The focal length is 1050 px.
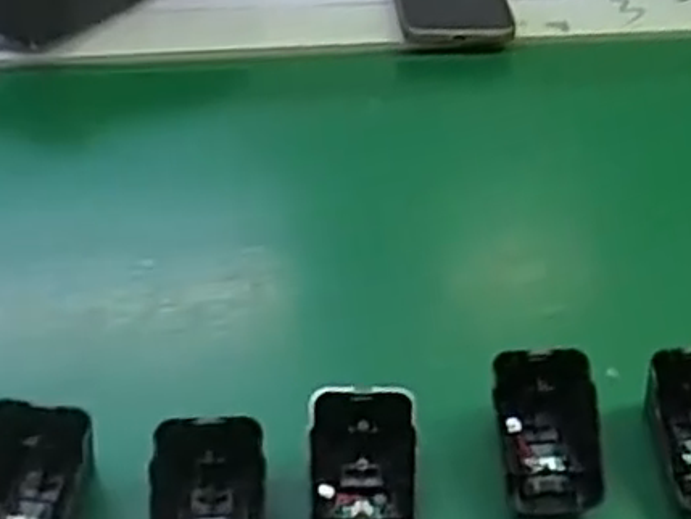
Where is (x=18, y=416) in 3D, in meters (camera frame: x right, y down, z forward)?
(-0.130, 0.063, 0.427)

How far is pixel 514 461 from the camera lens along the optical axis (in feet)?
1.446

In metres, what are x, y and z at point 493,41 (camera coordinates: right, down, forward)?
(0.098, -0.145, 0.694)

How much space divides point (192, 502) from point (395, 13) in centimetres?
39.2

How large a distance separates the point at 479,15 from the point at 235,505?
1.305ft

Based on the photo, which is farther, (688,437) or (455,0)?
(455,0)

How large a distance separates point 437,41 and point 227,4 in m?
0.148

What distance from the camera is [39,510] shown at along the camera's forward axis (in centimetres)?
43.4

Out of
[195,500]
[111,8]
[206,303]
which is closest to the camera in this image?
[195,500]

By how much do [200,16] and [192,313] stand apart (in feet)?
0.865

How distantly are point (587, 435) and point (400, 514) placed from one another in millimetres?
88

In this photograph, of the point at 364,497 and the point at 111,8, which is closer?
the point at 364,497

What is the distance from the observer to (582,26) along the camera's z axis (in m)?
0.710

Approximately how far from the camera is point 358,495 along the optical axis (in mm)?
438

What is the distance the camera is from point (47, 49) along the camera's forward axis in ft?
2.201

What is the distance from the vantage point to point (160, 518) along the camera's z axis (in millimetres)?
411

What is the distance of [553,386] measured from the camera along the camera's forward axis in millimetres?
454

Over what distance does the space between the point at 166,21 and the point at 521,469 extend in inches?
16.30

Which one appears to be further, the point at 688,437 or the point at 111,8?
the point at 111,8

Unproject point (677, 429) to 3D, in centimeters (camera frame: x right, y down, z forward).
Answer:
(14.9, 7.6, 46.4)

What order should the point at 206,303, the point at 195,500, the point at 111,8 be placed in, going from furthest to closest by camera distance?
the point at 111,8, the point at 206,303, the point at 195,500

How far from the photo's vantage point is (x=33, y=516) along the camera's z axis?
0.428 meters

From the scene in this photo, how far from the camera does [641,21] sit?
717 mm
